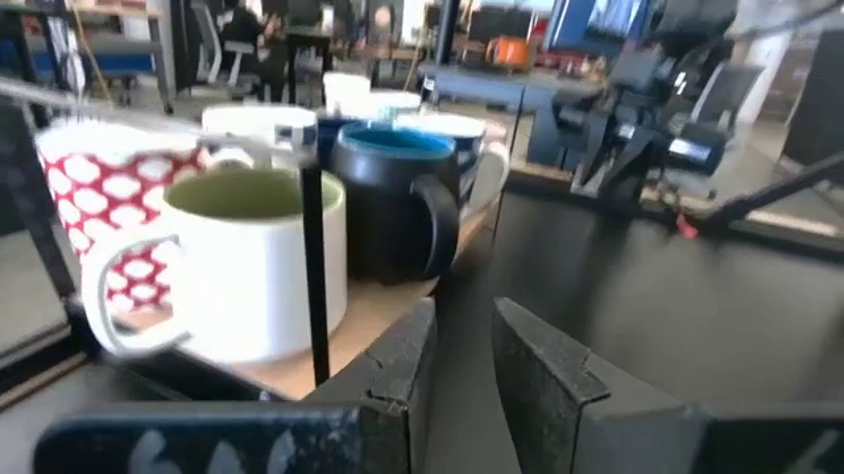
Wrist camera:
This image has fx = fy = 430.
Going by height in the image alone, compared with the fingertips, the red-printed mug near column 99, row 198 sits higher.
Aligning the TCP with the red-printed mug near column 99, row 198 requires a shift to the left.
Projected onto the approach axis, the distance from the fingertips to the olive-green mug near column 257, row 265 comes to 9.9 centimetres.
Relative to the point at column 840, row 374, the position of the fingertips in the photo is higher.
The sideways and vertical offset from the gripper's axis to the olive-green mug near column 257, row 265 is 9.4 centimetres left and 2.8 centimetres down.
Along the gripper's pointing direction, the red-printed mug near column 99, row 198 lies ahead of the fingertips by 13.0 centimetres.
